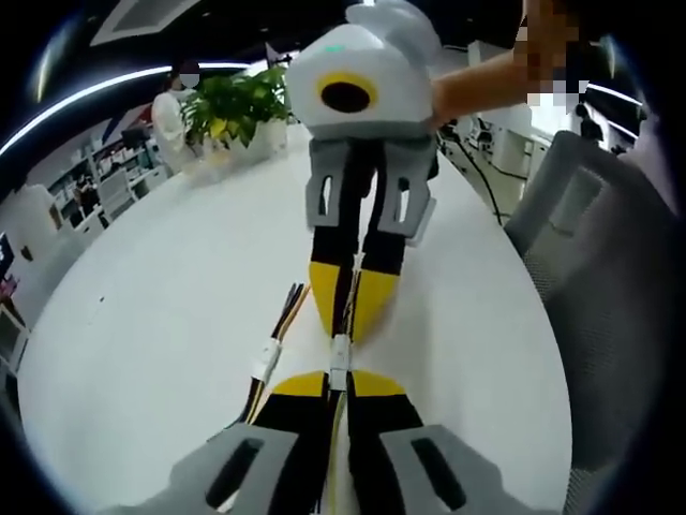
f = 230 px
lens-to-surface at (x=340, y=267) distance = 0.137 metres
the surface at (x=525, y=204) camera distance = 0.214 metres
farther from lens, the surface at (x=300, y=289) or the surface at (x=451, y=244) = the surface at (x=451, y=244)
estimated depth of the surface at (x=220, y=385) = 0.134 metres
